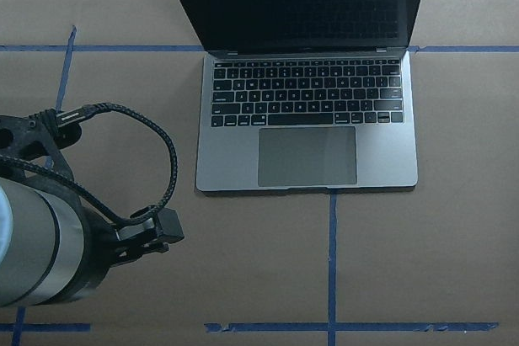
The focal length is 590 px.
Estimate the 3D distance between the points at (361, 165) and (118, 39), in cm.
42.0
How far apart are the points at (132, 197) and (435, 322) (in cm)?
44.2
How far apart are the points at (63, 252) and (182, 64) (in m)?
0.55
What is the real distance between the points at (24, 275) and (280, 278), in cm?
47.9
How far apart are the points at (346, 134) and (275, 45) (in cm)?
17.9
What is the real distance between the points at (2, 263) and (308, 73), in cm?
60.1
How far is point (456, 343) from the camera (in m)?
0.75
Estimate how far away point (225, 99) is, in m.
0.86
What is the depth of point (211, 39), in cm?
89.1
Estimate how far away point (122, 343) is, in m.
0.75
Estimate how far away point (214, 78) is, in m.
0.87
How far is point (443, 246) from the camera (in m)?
0.79
